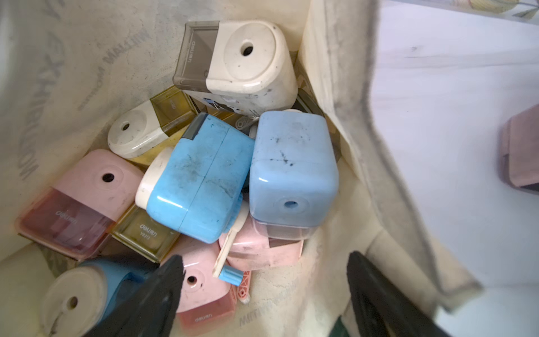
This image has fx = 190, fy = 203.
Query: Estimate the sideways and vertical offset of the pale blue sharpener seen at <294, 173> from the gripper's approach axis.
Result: right 0.016 m, up 0.037 m
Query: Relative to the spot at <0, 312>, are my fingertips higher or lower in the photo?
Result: higher
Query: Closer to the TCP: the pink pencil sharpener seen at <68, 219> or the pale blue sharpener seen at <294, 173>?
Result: the pale blue sharpener
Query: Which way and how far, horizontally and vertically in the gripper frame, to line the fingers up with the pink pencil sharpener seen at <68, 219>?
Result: left 0.160 m, down 0.020 m
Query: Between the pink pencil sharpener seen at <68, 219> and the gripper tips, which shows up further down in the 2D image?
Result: the gripper tips
